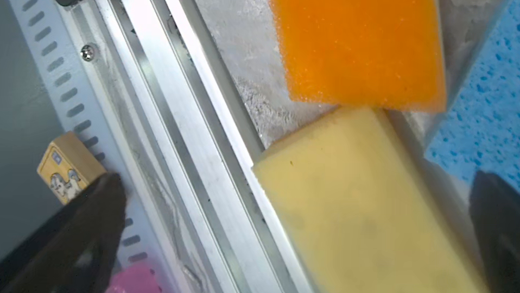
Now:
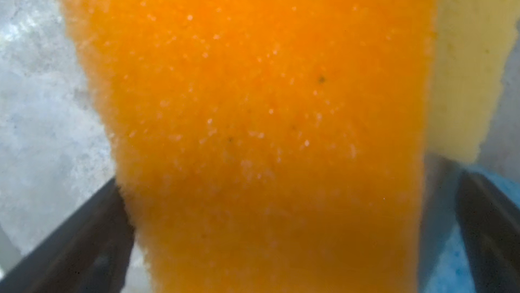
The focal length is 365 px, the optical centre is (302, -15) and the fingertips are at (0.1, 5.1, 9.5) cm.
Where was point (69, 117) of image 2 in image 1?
out of view
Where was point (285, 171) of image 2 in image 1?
out of view
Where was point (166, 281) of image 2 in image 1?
[281, 18]
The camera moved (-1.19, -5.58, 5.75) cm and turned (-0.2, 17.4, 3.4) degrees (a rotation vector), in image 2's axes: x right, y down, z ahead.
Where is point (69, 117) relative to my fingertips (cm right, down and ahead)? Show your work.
Match in image 1: out of view, so can't triangulate
Estimated depth ≈ 12.1 cm
Right of the camera ≈ -7.7 cm
Down from the camera ≈ 4.1 cm
From the fingertips = (right, down, depth) - fingertips = (-7.7, 4.1, 12.1) - (0.1, 5.1, 9.5) = (-7.8, -1.0, 2.6) cm
Would the fingertips close on that exact spot? no
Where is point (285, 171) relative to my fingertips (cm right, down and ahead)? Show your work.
Match in image 1: out of view, so can't triangulate
Estimated depth ≈ 7.8 cm
Right of the camera ≈ -0.4 cm
Down from the camera ≈ 3.7 cm
From the fingertips = (right, down, depth) - fingertips = (-0.4, 3.7, 7.8) - (0.1, 5.1, 9.5) = (-0.5, -1.4, -1.7) cm
Would the fingertips close on that exact spot? no
